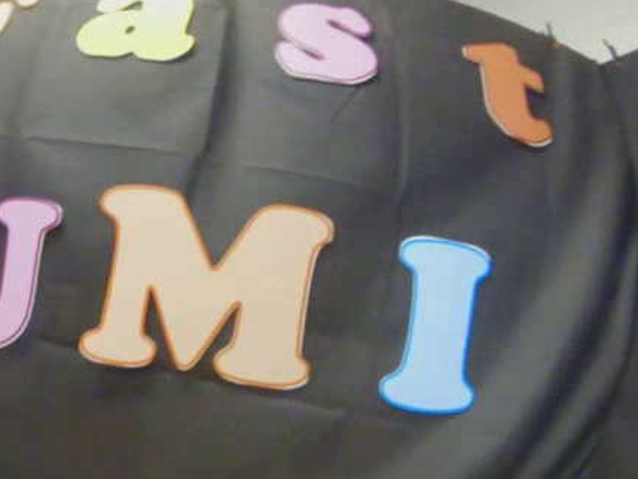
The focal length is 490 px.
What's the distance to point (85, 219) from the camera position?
around 69.2 cm
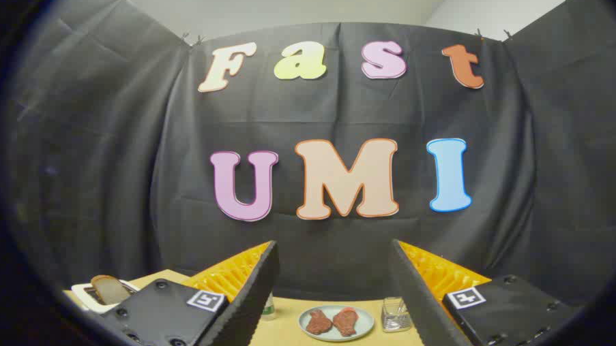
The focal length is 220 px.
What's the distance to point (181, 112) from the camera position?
around 93.0 cm
